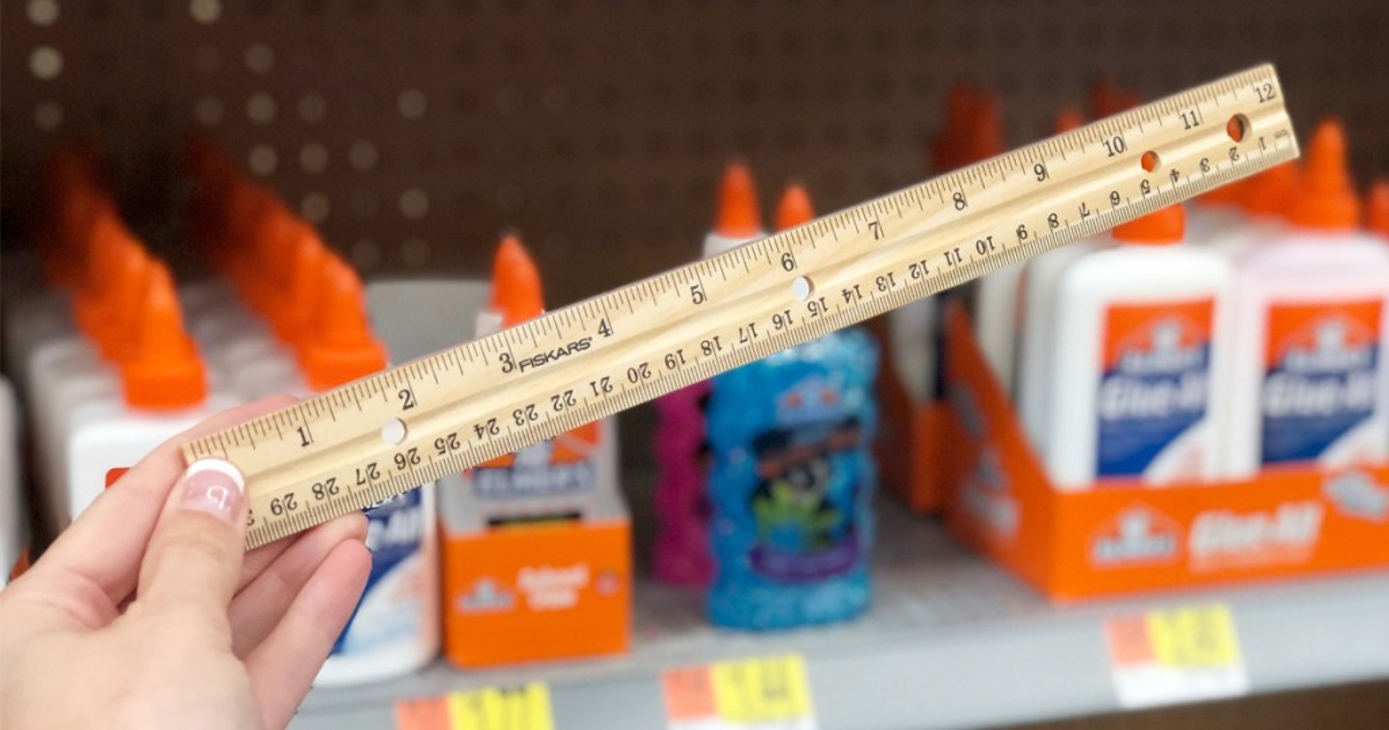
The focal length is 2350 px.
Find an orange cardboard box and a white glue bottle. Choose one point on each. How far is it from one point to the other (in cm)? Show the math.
Orange cardboard box: pixel (536, 558), depth ≈ 76.6 cm
White glue bottle: pixel (392, 521), depth ≈ 74.8 cm
Difference in the image plane ≈ 4.7 cm
Depth difference = 76.6 − 74.8 = 1.8 cm
Total distance = √(difference in the image plane² + depth difference²) = √(4.7² + 1.8²) = 5.0 cm
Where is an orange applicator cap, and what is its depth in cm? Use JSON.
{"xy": [163, 353], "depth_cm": 72.1}
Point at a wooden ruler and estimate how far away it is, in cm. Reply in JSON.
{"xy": [742, 307], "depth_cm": 69.2}
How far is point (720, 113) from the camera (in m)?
0.990
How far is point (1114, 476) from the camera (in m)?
0.815
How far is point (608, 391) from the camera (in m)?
0.682
